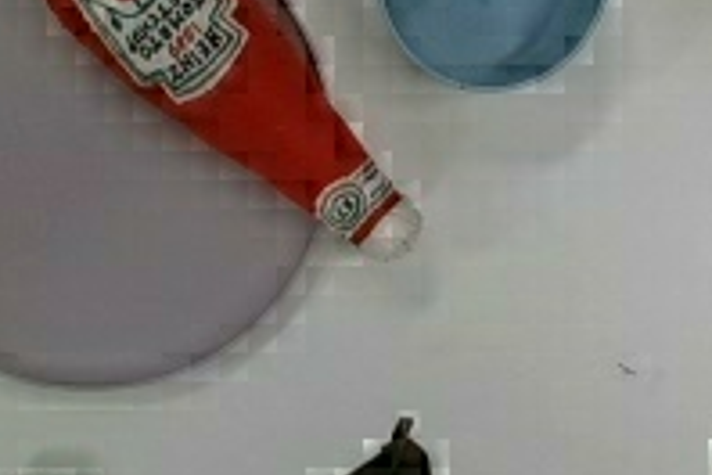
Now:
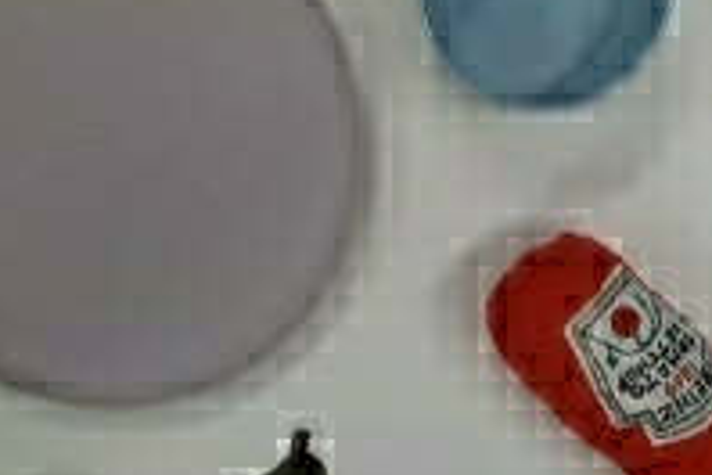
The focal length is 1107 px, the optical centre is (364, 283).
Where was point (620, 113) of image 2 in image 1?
[562, 88]
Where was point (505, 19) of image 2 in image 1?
[450, 11]
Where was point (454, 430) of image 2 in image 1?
[427, 383]
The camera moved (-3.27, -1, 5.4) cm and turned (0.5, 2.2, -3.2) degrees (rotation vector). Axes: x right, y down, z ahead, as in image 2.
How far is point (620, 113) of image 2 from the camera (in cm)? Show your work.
In image 1: (562, 88)
Lens distortion: small
With the camera's turn undone = (562, 88) rotated by (-0.5, -2.2, 3.2) degrees = (528, 109)
Parallax in x = 528 - 620 = -92 px
Pixels from centre = 528 - 364 = 164 px
Depth = (focal length * move right - pixels from centre * move ahead) / parallax = (1107 * (-3.27) - 164 * 5.4) / (-92) = (-3619.89 - 885.6) / (-92) = -4505.49 / (-92) = 49.0 cm
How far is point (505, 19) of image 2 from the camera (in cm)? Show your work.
In image 1: (450, 11)
Lens distortion: small
With the camera's turn undone = (450, 11) rotated by (-0.5, -2.2, 3.2) degrees = (422, 26)
Parallax in x = 422 - 505 = -83 px
Pixels from centre = 422 - 364 = 58 px
Depth = (focal length * move right - pixels from centre * move ahead) / parallax = (1107 * (-3.27) - 58 * 5.4) / (-83) = (-3619.89 - 313.2) / (-83) = -3933.09 / (-83) = 47.4 cm
